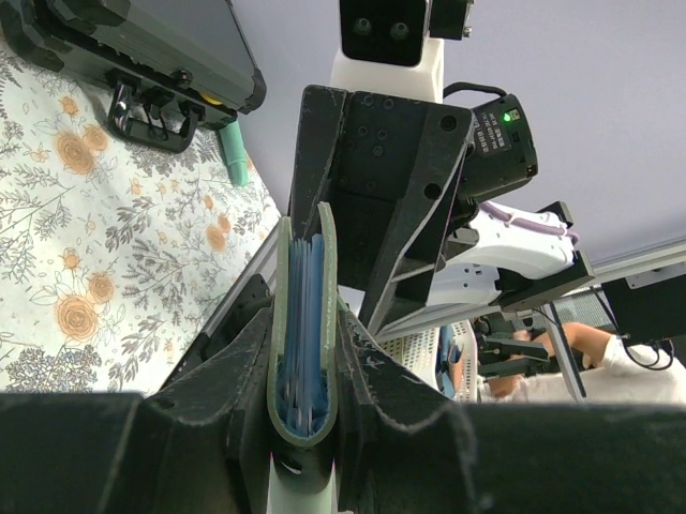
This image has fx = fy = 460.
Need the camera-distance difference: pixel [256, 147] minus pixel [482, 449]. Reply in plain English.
Depth difference is 78.7cm.
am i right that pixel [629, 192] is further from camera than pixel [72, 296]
yes
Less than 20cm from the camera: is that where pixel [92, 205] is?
no
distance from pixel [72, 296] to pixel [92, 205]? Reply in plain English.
Straight line: 10.3cm.
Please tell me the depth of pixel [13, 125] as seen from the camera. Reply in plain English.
39.0cm.
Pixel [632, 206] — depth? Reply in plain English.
Close to 77.3cm.
